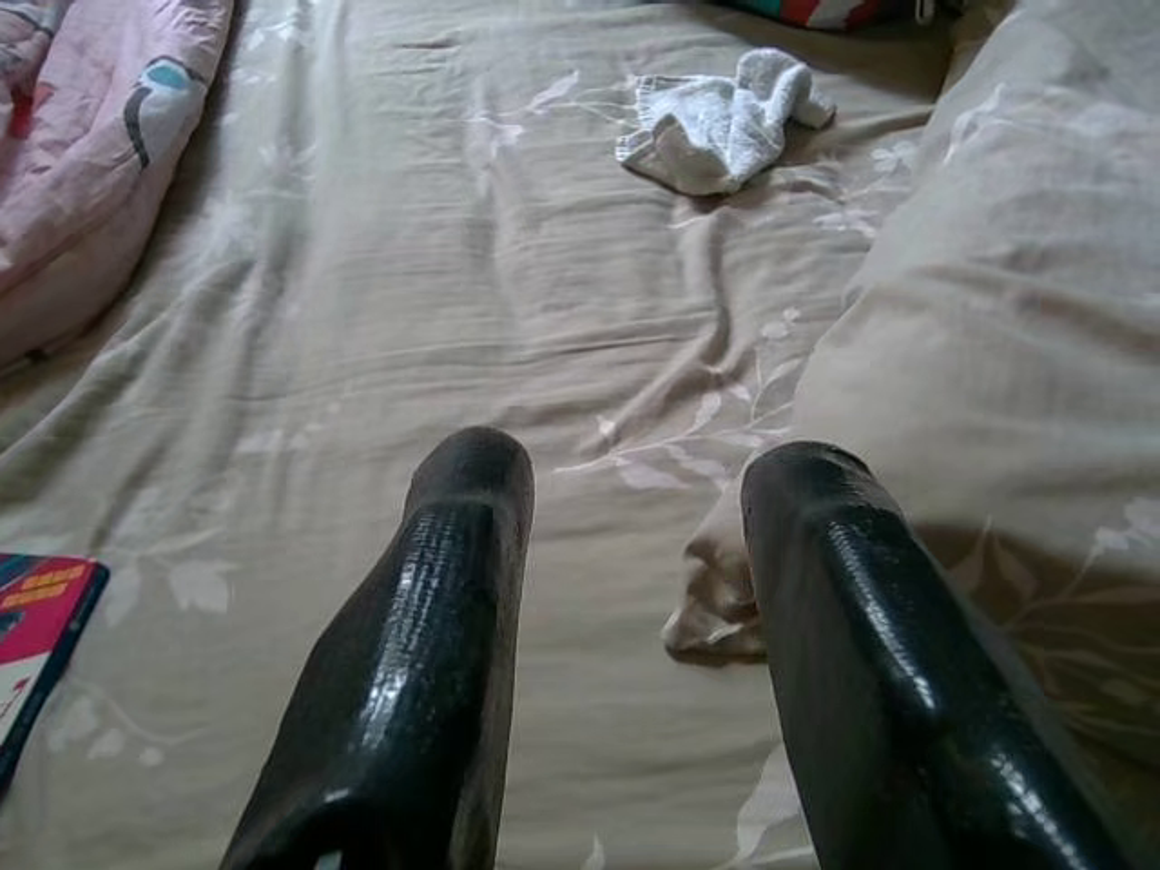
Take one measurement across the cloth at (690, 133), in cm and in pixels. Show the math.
Real size ≈ 19.7 cm
Endpoints: (617, 152), (827, 100)
Size in pixels = √((827 − 617)² + (152 − 100)²) = 216 px
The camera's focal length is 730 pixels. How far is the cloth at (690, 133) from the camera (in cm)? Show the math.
Depth = focal length × real size / size in pixels = 730 × 19.7 / 216 = 66.6 cm
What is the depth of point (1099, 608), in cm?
27.4
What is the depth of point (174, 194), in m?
0.60
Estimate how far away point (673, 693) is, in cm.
35.0
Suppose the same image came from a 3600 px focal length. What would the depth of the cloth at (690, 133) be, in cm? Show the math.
Depth = focal length × real size / size in pixels = 3600 × 19.7 / 216 = 328.3 cm
